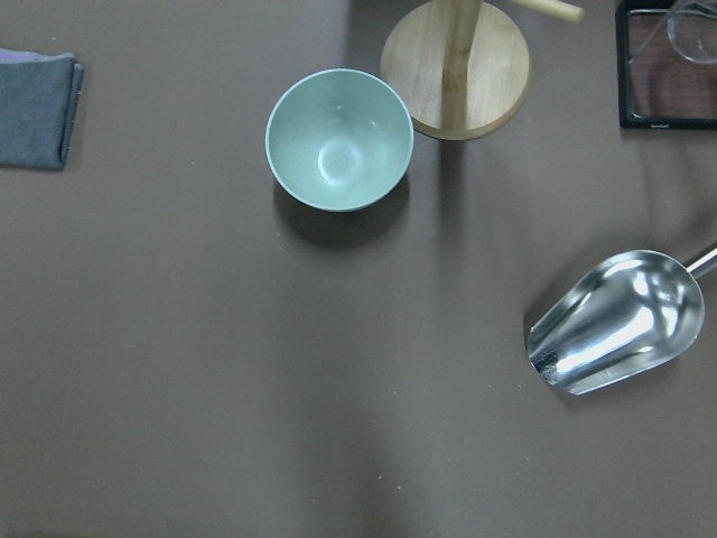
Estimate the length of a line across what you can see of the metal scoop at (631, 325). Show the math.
Physical size: about 10.0 cm
Edge pixels: (605, 260), (649, 369)
Apparent size = sqrt((649 - 605)^2 + (369 - 260)^2) = 118 px
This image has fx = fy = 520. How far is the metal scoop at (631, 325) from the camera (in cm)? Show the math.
Depth = focal length * physical size / apparent size = 520 * 10.0 / 118 = 44.1 cm
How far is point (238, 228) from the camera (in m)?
0.517
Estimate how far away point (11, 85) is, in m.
0.554
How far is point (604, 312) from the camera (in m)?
0.452
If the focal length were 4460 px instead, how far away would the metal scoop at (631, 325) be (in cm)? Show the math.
Depth = focal length * physical size / apparent size = 4460 * 10.0 / 118 = 378.0 cm
